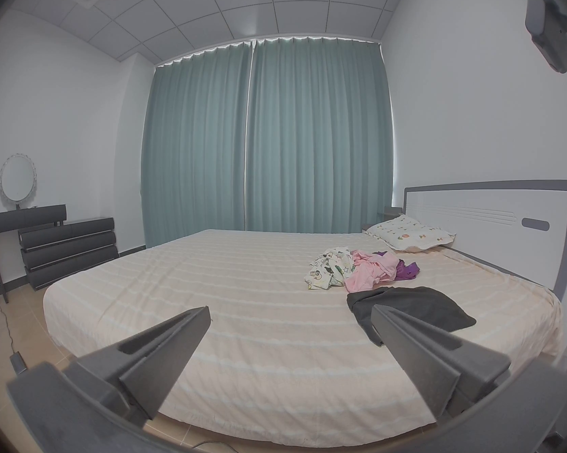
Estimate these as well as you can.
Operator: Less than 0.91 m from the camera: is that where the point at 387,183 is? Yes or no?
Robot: No
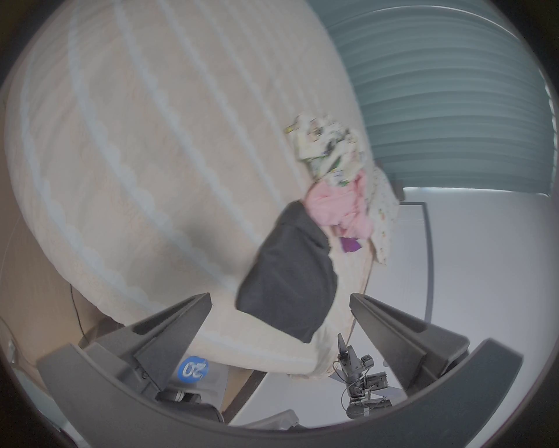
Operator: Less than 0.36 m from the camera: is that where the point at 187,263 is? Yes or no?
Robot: Yes
